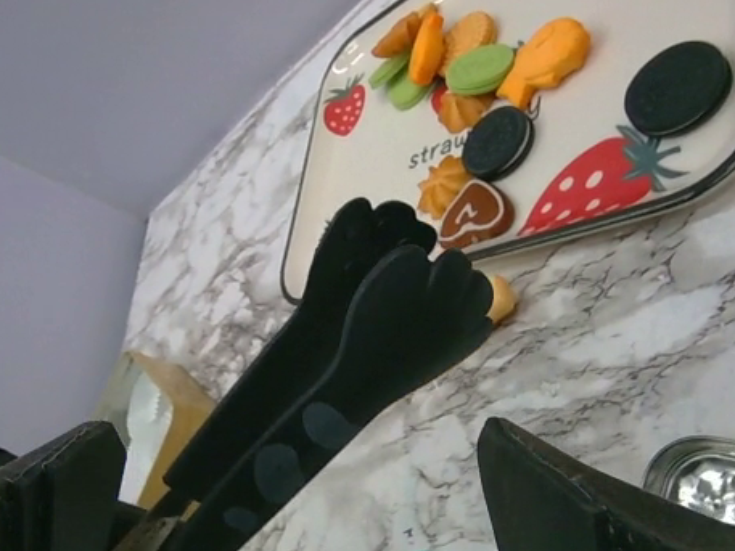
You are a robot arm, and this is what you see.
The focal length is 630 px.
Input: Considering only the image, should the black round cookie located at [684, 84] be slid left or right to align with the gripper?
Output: left
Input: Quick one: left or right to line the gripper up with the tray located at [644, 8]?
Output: right
